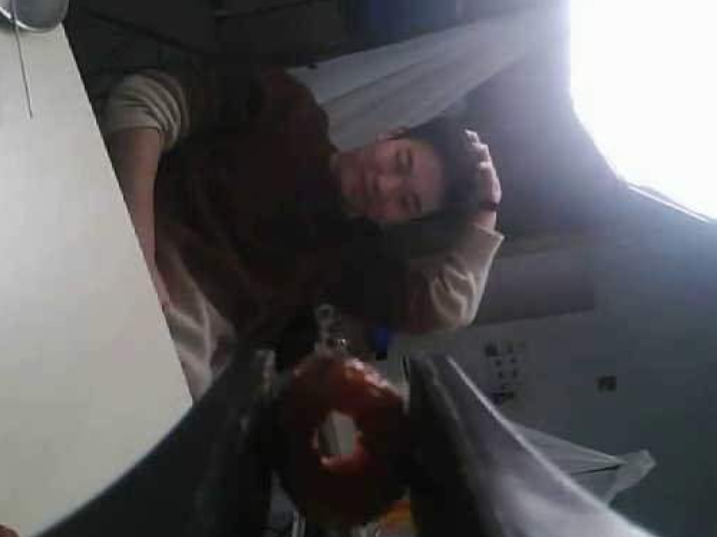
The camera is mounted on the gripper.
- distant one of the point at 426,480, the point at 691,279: the point at 691,279
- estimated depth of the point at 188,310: 118cm
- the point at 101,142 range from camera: 76cm
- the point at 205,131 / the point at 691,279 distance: 429cm
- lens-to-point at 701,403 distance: 510cm
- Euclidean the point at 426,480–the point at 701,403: 561cm
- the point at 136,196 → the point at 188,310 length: 21cm
